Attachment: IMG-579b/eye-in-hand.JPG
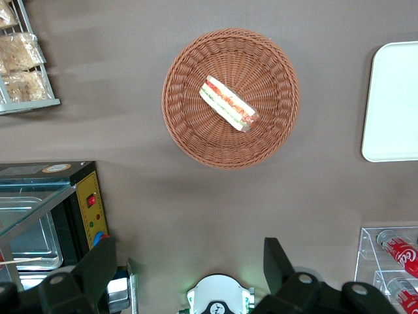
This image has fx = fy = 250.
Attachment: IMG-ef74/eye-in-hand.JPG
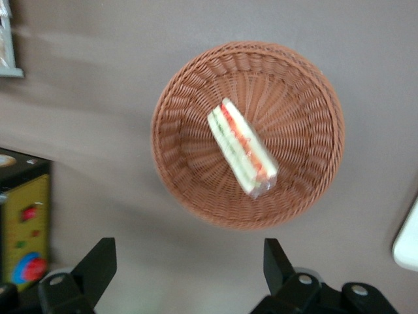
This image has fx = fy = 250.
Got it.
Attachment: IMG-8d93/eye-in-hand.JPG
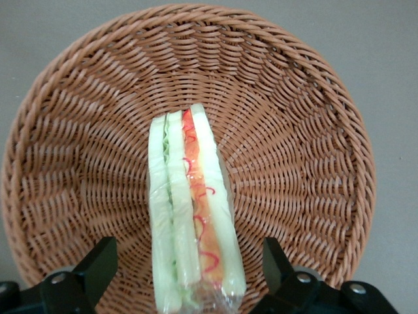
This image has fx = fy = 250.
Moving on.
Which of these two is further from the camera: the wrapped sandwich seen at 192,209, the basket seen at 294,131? The basket.
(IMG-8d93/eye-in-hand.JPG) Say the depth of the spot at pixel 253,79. 22.7 centimetres.
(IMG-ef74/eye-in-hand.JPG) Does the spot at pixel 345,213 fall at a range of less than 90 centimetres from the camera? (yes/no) Yes.
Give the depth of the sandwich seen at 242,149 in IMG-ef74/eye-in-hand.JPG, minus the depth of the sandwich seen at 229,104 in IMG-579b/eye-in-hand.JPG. -15.3 centimetres.
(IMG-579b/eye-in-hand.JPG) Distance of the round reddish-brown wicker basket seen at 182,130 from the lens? 58.5 centimetres.
